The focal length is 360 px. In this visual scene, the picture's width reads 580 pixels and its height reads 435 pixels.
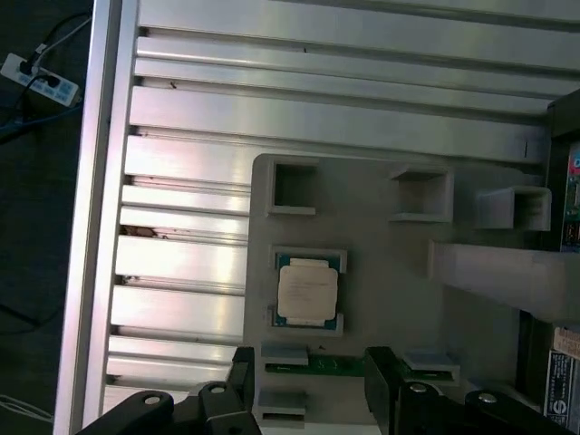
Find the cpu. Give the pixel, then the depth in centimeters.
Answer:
(307, 291), 26.1 centimeters

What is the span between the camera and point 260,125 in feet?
0.926

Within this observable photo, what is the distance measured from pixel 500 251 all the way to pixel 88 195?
0.284m

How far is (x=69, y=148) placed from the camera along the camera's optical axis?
1.059m

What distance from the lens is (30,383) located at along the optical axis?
1074 millimetres

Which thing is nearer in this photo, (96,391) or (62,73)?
(96,391)

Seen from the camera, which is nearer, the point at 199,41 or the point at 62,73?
the point at 199,41

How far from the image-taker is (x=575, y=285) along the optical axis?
141mm

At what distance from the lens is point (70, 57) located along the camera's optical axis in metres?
1.063

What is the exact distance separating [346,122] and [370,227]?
8.5 cm

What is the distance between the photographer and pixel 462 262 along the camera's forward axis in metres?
0.229

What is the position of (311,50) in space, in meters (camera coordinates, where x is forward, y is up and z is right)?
(0.287, 0.139, 0.018)

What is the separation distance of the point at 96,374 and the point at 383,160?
27.9 cm

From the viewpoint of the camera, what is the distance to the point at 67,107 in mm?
1053

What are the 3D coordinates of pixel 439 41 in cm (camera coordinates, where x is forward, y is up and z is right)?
(28.4, 14.5, 12.0)

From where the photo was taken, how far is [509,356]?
27.9 centimetres

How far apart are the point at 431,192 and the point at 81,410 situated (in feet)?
1.041

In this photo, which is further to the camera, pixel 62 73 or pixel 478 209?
pixel 62 73
